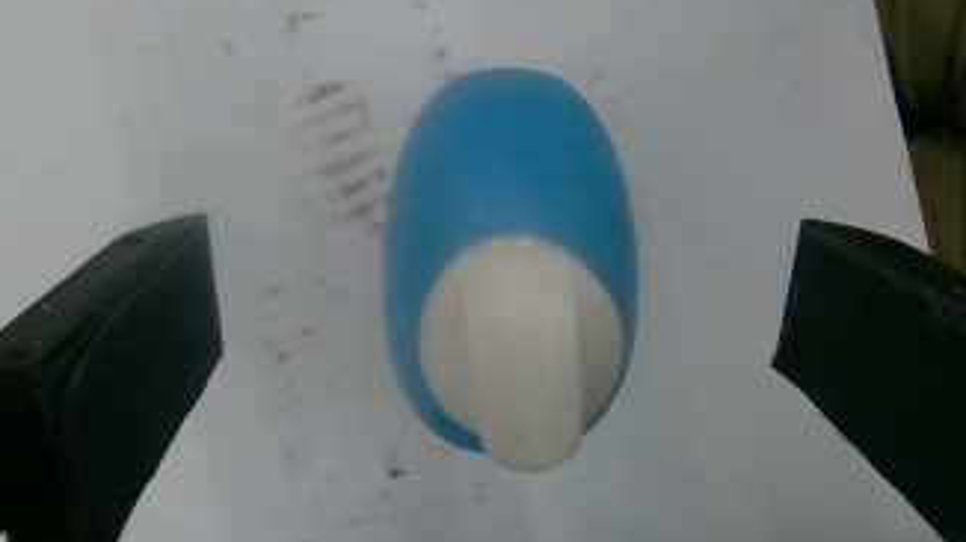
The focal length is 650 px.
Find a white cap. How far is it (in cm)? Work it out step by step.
Position in the image: (523, 342)
Edge pixels: (455, 415), (593, 277)
Size in pixels = √((593 - 455)² + (415 - 277)²) = 195 px
Real size ≈ 3.1 cm
Depth = focal length × real size / size in pixels = 650 × 3.1 / 195 = 10.3 cm
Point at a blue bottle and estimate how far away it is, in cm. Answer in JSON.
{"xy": [508, 235], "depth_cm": 11.0}
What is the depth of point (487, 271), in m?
0.10
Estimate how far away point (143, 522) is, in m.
0.32
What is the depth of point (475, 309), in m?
0.10
